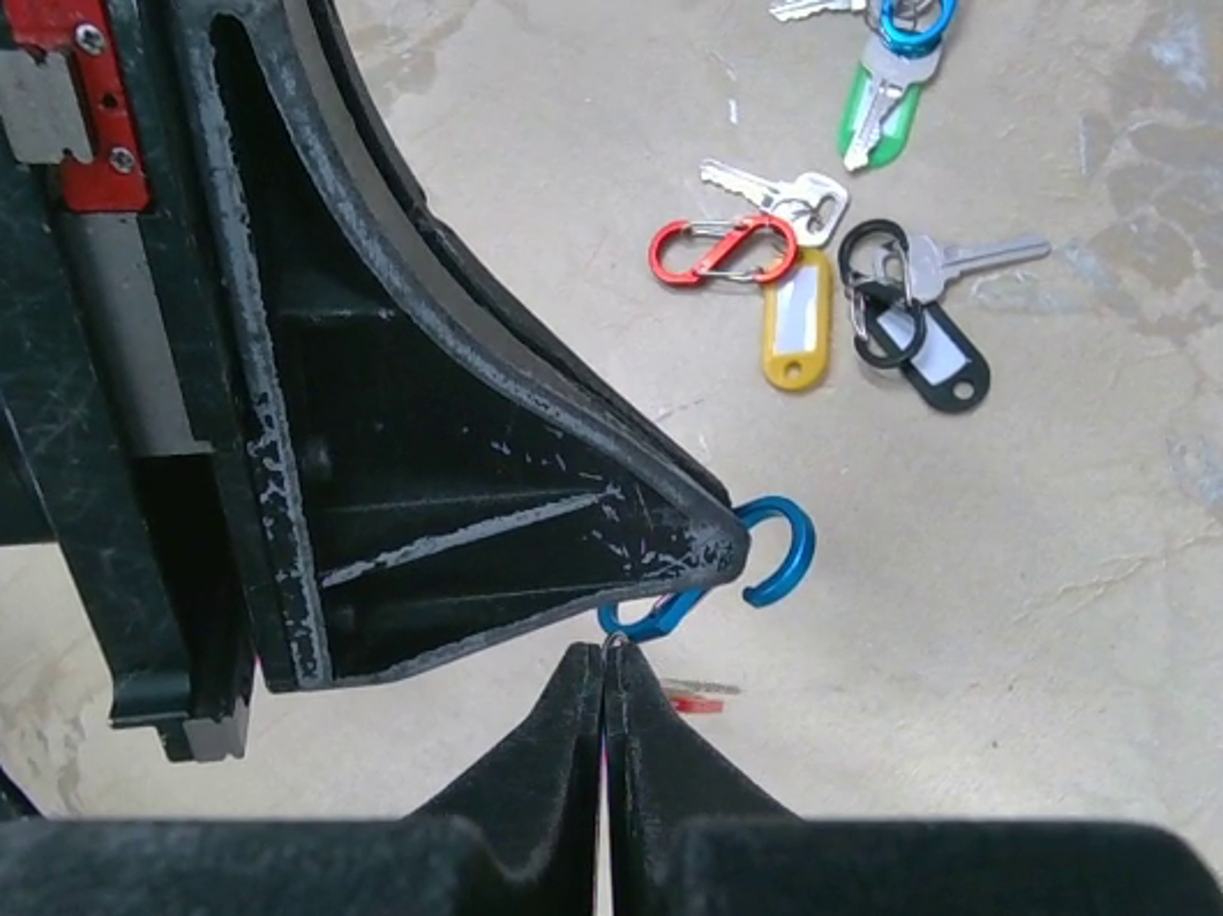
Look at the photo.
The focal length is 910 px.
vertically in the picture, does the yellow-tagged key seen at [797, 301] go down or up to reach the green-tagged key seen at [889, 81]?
Up
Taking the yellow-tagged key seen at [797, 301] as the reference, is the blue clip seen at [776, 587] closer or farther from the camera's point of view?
Closer
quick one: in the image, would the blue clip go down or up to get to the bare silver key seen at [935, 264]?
Up
